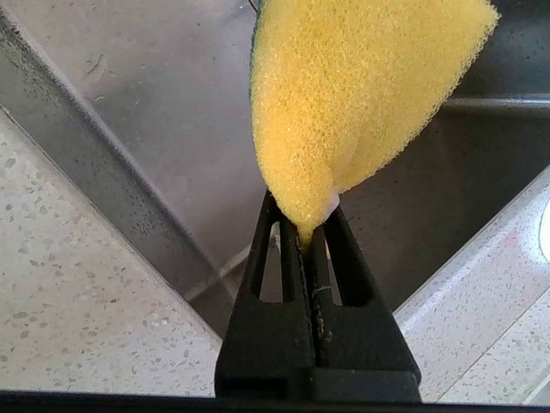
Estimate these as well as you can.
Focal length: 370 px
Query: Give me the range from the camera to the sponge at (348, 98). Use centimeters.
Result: Roughly 8.8 centimeters
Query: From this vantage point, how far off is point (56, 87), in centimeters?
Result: Roughly 32.4 centimeters
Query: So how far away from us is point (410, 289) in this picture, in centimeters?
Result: Roughly 30.9 centimeters
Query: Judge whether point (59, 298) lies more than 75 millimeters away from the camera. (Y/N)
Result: Y
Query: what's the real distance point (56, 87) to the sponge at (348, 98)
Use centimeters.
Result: Roughly 32.9 centimeters
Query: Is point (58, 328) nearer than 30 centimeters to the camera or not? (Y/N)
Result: Y
